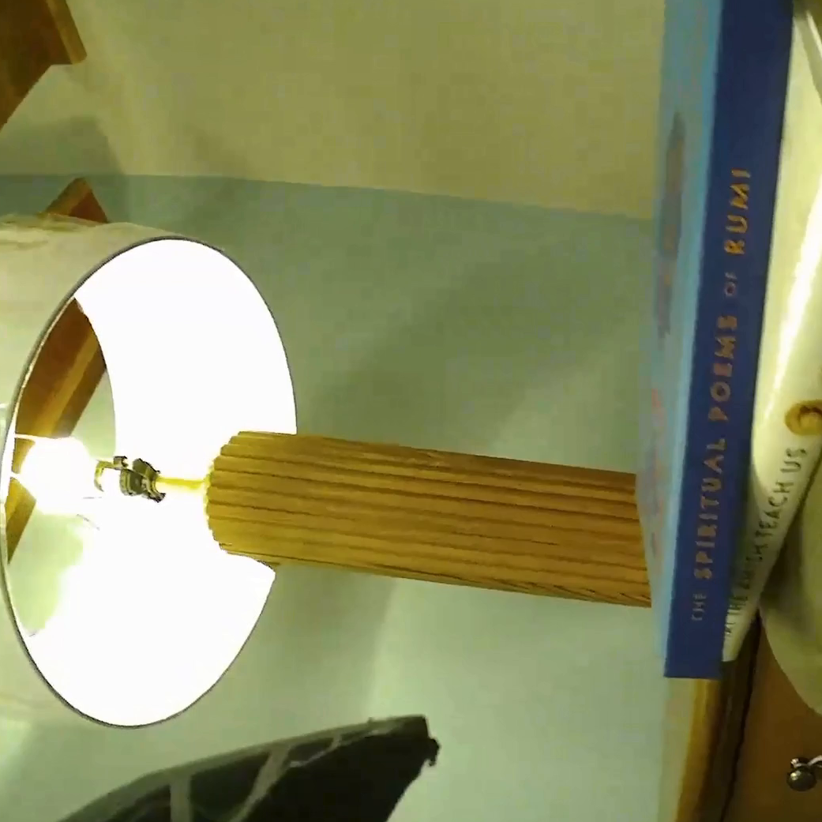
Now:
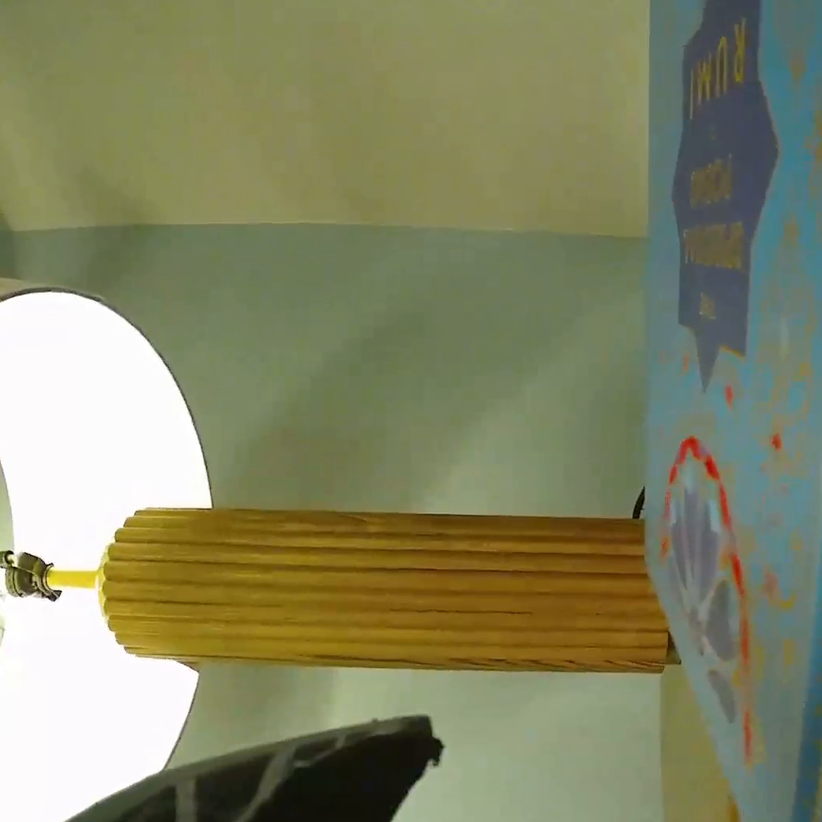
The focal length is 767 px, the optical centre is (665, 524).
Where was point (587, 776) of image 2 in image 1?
[600, 707]
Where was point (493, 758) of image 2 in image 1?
[520, 669]
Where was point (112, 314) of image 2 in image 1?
[229, 263]
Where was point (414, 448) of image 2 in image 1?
[476, 404]
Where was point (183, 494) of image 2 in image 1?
[271, 421]
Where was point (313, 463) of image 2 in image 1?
[385, 410]
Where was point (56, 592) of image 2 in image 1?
[161, 494]
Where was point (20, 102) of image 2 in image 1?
[140, 57]
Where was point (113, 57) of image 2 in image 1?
[229, 25]
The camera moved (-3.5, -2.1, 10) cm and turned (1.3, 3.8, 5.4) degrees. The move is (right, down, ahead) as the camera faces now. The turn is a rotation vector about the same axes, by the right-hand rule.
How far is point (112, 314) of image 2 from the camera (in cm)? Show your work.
Same point in image 1: (229, 263)
Lens distortion: too large to triangulate
Depth ≈ 58.7 cm
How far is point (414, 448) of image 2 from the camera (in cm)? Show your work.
Same point in image 1: (476, 404)
Lens distortion: small
Corrected for the turn = (476, 404) rotated by (-1.3, -3.8, -5.4) degrees = (412, 441)
Parallax in y = 441 - 448 = -7 px, too small to triangulate
Depth ≈ 107.4 cm
